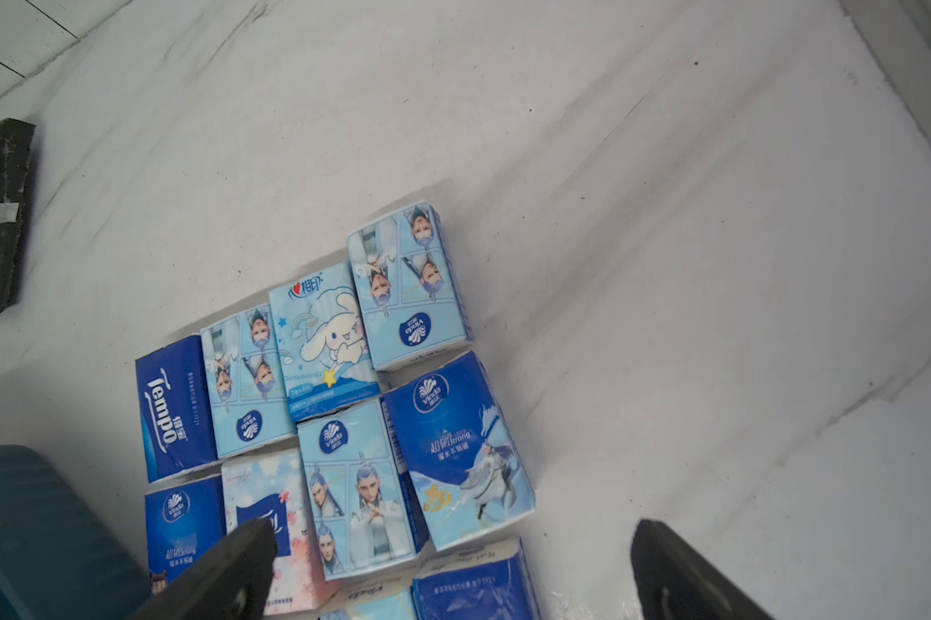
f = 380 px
[request] Can you estimate how wide the blue packet at (402, 270) actually is? No need to be exact. Tell me briefly.
[reply] Around 2 in, I'd say.
[request] Estimate the camera's range to the blue packet at (402, 270). No need to be exact. Tell me briefly.
[reply] About 8 in from the camera.
[request] I'm curious how long the blue packet at (402, 270) is. No need to be exact. Tell me briefly.
[reply] Maybe 3 in.
